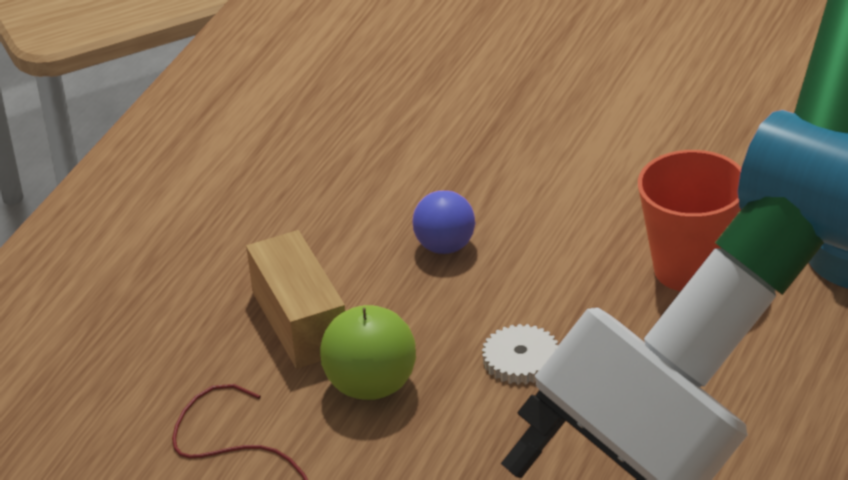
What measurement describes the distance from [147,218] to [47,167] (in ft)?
4.122

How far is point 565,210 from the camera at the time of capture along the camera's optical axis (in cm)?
187.2

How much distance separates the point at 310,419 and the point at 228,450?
0.066 metres

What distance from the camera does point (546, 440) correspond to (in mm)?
1474

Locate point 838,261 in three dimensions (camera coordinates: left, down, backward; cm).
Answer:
(-31.4, 1.6, -175.9)

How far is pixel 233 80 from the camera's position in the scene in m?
2.045

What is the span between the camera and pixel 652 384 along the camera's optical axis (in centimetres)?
143.2

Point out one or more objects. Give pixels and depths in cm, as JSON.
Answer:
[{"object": "cup", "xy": [689, 194], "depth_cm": 180.0}]

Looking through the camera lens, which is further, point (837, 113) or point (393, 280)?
point (393, 280)

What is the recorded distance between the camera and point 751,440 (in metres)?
1.652

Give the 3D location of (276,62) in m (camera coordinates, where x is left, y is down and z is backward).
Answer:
(0.131, -0.158, -2.063)

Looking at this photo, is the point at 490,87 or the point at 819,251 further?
the point at 490,87

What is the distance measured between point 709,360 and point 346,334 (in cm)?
33.3

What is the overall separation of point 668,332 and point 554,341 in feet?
0.984

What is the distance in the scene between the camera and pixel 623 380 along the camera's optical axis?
1.439 meters

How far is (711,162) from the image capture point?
1.782m

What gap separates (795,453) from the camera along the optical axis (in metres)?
1.639

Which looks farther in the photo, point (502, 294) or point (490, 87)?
point (490, 87)
